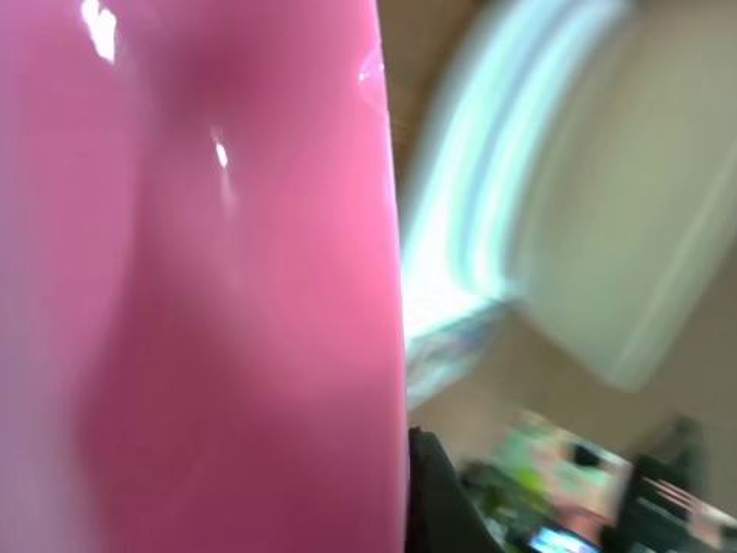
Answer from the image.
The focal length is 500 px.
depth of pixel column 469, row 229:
19.1 cm
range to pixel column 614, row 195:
15.1 cm
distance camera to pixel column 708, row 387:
82.8 cm
